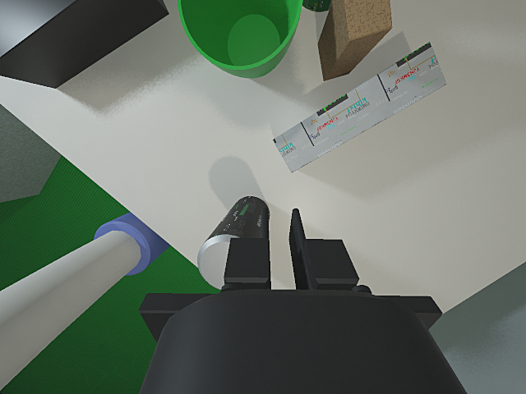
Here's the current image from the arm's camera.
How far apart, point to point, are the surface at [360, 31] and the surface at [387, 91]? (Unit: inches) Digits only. 2.8
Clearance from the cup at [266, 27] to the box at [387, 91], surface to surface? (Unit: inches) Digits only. 2.2
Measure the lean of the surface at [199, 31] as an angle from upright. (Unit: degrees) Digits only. 9
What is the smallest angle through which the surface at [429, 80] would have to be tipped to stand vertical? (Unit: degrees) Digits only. 90
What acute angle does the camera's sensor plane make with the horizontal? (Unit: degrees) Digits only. 16
